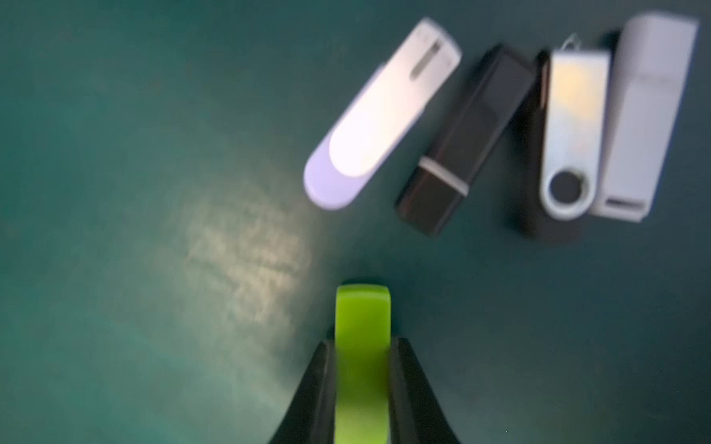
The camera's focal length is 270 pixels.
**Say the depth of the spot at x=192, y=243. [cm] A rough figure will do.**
Around 9 cm.

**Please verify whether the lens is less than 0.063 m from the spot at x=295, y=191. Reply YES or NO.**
NO

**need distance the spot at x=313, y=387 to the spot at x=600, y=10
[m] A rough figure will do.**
roughly 0.14 m

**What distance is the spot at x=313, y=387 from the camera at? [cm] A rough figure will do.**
7 cm, roughly.

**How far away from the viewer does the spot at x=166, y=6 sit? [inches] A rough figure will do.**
The depth is 3 in.

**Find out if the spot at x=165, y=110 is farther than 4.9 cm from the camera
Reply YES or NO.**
YES

